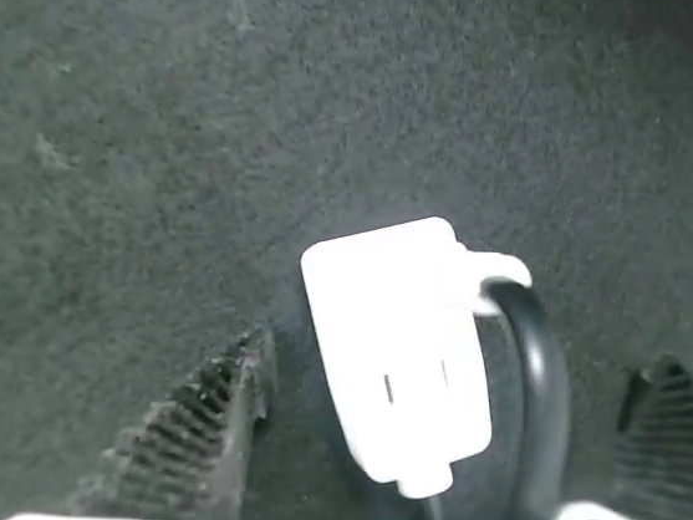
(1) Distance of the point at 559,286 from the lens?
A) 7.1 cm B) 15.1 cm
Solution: B) 15.1 cm
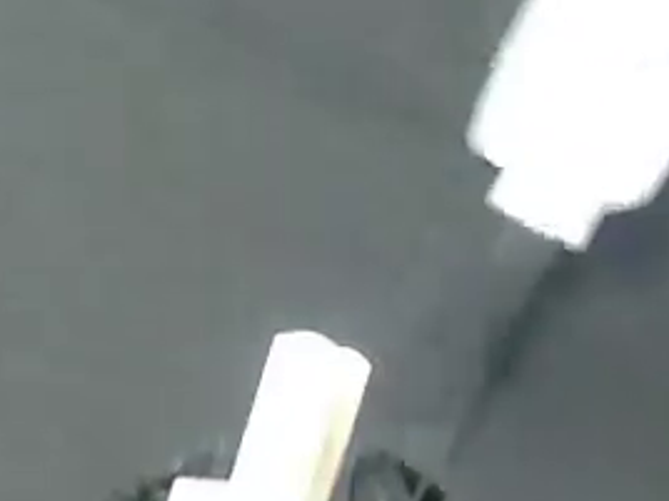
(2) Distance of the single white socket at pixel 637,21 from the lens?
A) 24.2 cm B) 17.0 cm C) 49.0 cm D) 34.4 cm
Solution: B) 17.0 cm
